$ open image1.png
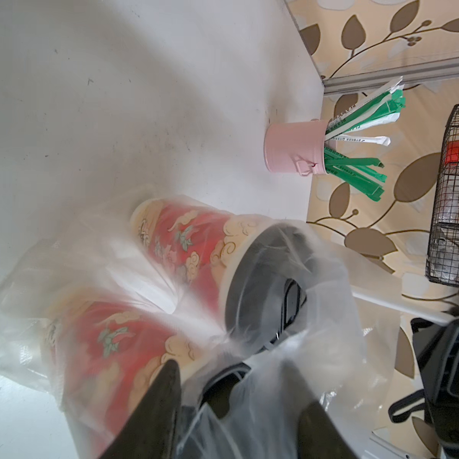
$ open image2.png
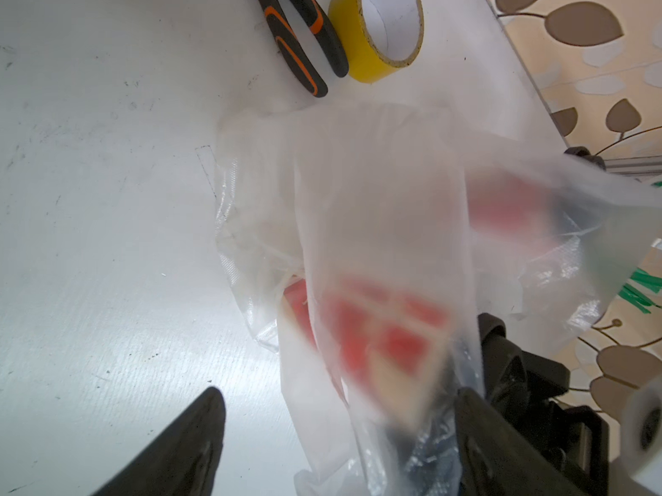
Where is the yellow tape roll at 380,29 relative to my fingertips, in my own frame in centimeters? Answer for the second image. 4.4cm right, 14.5cm up and 32.6cm forward in the gripper frame.
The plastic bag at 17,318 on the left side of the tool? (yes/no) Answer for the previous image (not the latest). yes
